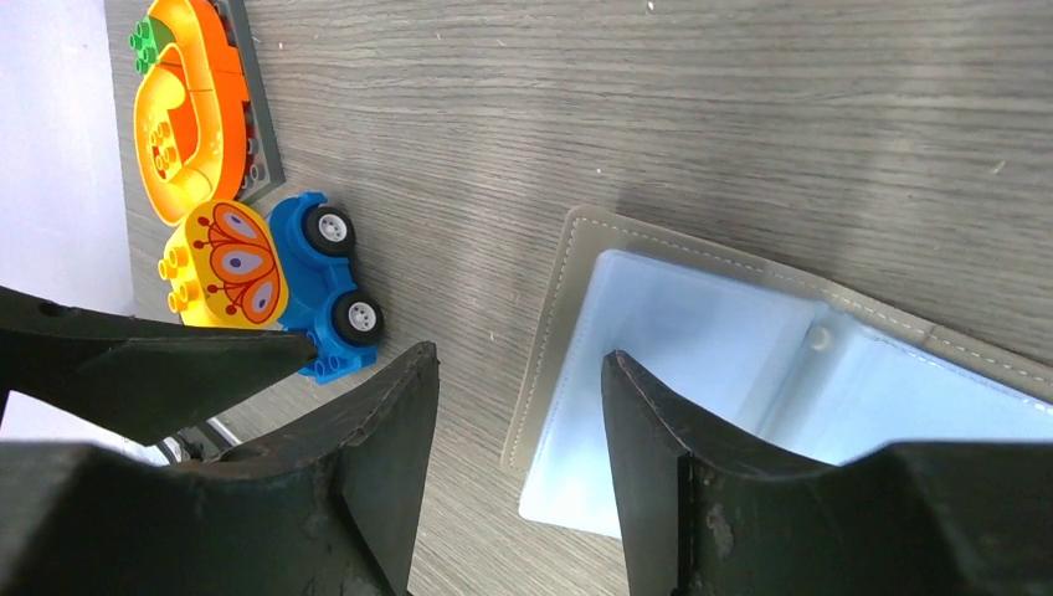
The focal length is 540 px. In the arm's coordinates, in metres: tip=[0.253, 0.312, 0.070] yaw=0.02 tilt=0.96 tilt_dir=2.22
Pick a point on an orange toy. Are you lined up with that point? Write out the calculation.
Orange toy: pixel (191, 98)
Spot straight below the gripper: (622, 328)
Gap right in the image ≈ -0.268 m
Gap up in the image ≈ 0.107 m
Image right, in the arm's axes = (cos(yaw), sin(yaw)) = (cos(0.02), sin(0.02)) = (1.000, 0.020)
Image up, in the arm's axes = (-sin(yaw), cos(yaw)) = (-0.020, 1.000)
Move = gap right · image right + gap up · image up = -0.268 · (1.000, 0.020) + 0.107 · (-0.020, 1.000) = (-0.270, 0.102) m
Target = tip + move = (0.253, 0.312) + (-0.270, 0.102) = (-0.017, 0.414) m
Distance to move = √((-0.270)² + 0.102²) = 0.289 m
Lined up (within 0.02 m)? 0.289 ≥ 0.02, so no
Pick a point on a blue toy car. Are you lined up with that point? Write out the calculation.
Blue toy car: pixel (334, 313)
Spot straight below the gripper: (622, 328)
Gap right in the image ≈ -0.145 m
Gap up in the image ≈ -0.008 m (measured in the arm's xy plane; from this camera angle, the point appears above the landing spot)
Image right, in the arm's axes = (cos(yaw), sin(yaw)) = (cos(0.02), sin(0.02)) = (1.000, 0.020)
Image up, in the arm's axes = (-sin(yaw), cos(yaw)) = (-0.020, 1.000)
Move = gap right · image right + gap up · image up = -0.145 · (1.000, 0.020) + (-0.008) · (-0.020, 1.000) = (-0.145, -0.011) m
Target = tip + move = (0.253, 0.312) + (-0.145, -0.011) = (0.108, 0.301) m
Distance to move = √((-0.145)² + (-0.011)²) = 0.145 m
Lined up (within 0.02 m)? 0.145 ≥ 0.02, so no
